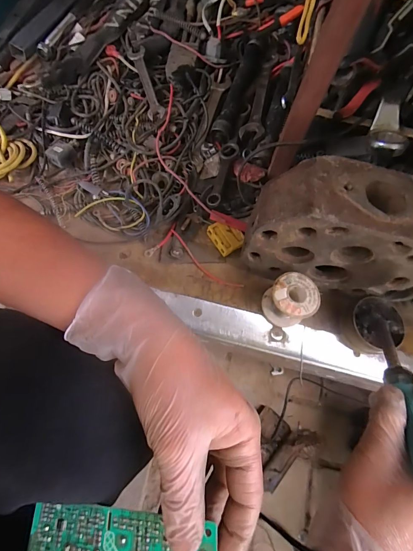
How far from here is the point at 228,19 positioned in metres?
0.520

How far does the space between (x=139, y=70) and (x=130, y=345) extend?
1.552 feet

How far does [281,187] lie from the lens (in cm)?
31.3

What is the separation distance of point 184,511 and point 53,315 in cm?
14.7

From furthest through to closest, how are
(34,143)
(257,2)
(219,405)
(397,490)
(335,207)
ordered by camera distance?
(257,2), (34,143), (335,207), (397,490), (219,405)

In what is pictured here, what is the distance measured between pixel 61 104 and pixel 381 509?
60.8 cm

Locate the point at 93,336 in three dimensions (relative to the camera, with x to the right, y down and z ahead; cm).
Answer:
(-7.5, 3.7, 20.2)

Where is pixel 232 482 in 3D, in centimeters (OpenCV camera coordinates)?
(1.4, 11.8, 19.1)

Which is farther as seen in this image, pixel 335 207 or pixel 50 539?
pixel 335 207

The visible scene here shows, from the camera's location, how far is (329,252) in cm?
32.9

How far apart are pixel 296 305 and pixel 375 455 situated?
0.155 meters

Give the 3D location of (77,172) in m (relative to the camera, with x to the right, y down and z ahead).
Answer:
(-0.198, -0.162, 0.454)

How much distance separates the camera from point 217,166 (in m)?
0.448

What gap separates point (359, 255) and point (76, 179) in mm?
397

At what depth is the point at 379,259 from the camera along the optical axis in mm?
318

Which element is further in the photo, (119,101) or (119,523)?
(119,101)

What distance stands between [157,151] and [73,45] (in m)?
0.271

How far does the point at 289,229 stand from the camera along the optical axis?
0.307 metres

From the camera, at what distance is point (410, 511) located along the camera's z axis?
230 millimetres

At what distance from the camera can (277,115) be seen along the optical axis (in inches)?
17.65

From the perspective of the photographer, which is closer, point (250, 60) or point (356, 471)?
point (356, 471)

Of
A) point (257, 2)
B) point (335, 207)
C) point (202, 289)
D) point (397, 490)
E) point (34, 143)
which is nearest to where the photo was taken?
point (397, 490)

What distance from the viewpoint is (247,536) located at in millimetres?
184
